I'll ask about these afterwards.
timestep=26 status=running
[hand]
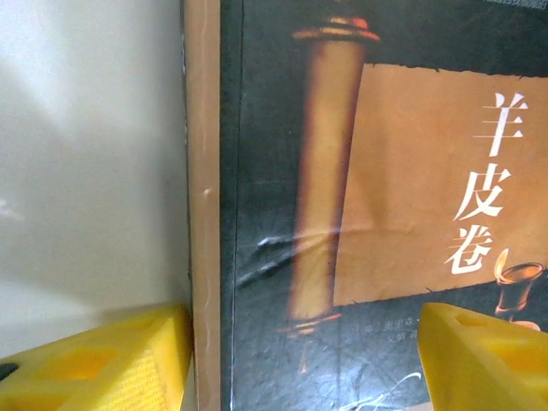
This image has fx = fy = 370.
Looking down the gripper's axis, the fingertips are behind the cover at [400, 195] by 0.7 cm.
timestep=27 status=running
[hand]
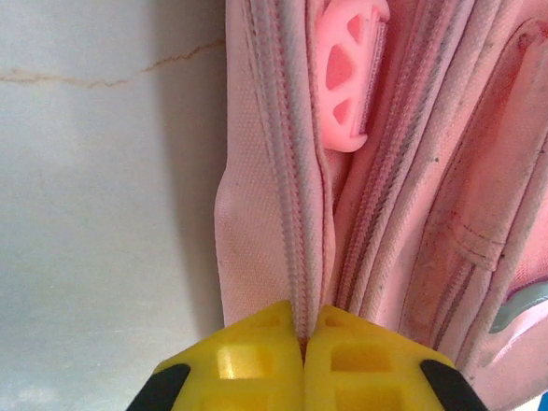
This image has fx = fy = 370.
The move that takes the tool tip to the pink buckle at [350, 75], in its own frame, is 1.0 cm to the right, 5.8 cm up and 1.7 cm forward.
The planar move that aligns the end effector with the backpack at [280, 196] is 0.6 cm to the left and 3.7 cm up.
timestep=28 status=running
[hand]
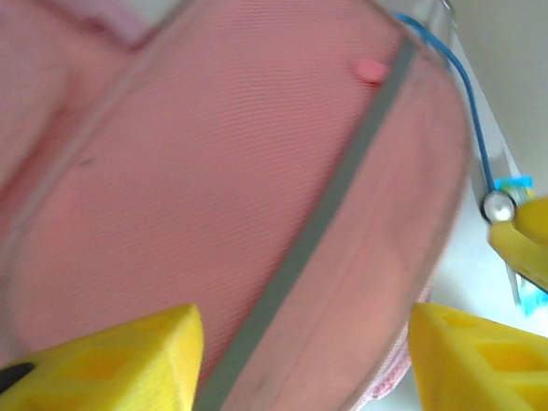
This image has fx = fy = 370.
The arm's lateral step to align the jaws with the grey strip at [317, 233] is 0.6 cm to the right.
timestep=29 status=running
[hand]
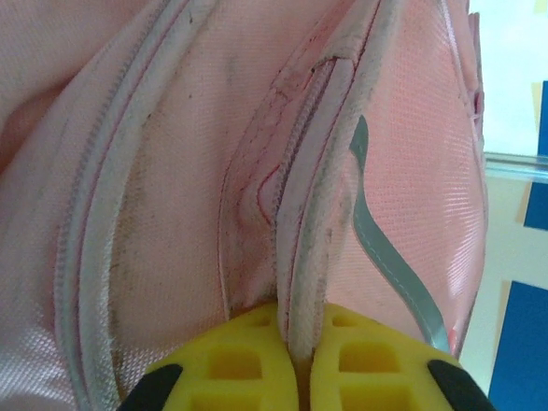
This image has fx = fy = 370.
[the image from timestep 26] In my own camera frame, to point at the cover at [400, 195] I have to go up.
